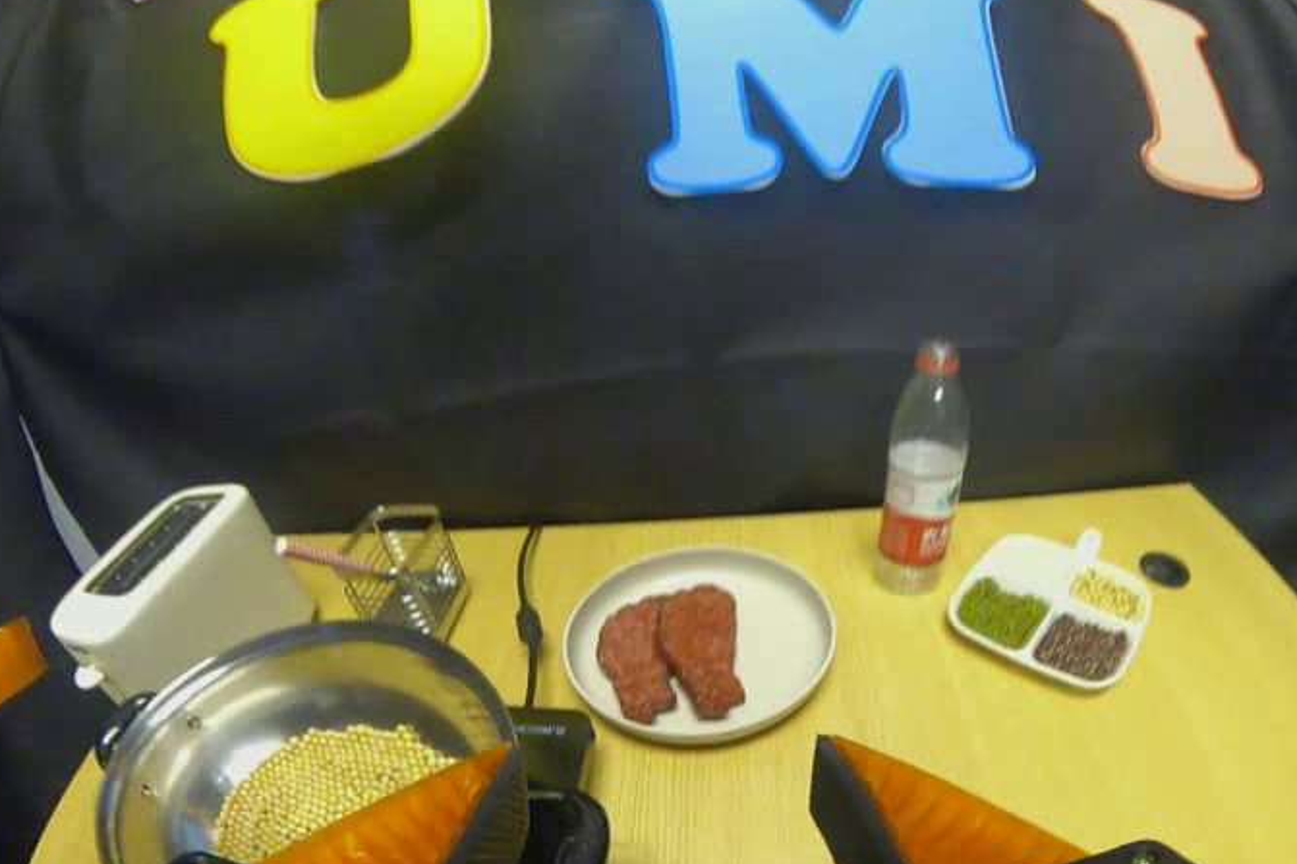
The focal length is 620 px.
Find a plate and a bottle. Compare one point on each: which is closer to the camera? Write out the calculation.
Plate: pixel (783, 609), depth ~ 49.1 cm
Bottle: pixel (930, 422), depth ~ 42.2 cm
Compare the depths: 42.2 < 49.1
Answer: bottle
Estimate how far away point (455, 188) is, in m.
0.464
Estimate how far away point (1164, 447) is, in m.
0.526
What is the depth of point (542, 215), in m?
0.481
